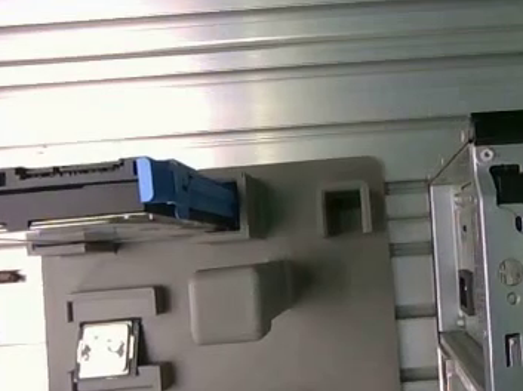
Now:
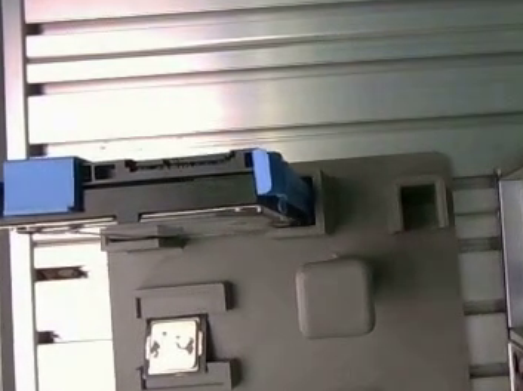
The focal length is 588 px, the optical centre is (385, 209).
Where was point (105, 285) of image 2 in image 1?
[40, 289]
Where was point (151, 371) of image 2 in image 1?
[82, 374]
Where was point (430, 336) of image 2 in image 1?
[361, 340]
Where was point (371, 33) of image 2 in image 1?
[305, 38]
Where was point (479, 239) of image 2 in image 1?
[416, 243]
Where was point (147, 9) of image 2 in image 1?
[83, 15]
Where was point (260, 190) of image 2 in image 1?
[143, 198]
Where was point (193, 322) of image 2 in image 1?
[125, 325]
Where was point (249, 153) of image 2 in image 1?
[135, 161]
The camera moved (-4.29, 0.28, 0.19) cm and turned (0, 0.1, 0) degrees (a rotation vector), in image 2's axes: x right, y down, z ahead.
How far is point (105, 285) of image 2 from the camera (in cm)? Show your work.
Same point in image 1: (40, 289)
Lens distortion: small
Without the rotation = (40, 289) rotated by (0, -0.1, 0) degrees = (39, 289)
Shift in x = 39 - 105 = -66 px
Pixels from centre = 39 - 385 = -346 px
Depth = (focal length × move right - pixels from centre × move ahead) / shift = (588 × (-4.29) - (-346) × 0.19) / (-66) = (-2522.52 - (-65.74)) / (-66) = -2456.78 / (-66) = 37.2 cm
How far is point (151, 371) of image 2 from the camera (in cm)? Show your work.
Same point in image 1: (82, 374)
Lens distortion: small
Without the rotation = (82, 374) rotated by (0, -0.1, 0) degrees = (81, 374)
Shift in x = 81 - 151 = -70 px
Pixels from centre = 81 - 385 = -304 px
Depth = (focal length × move right - pixels from centre × move ahead) / shift = (588 × (-4.29) - (-304) × 0.19) / (-70) = (-2522.52 - (-57.76)) / (-70) = -2464.76 / (-70) = 35.2 cm
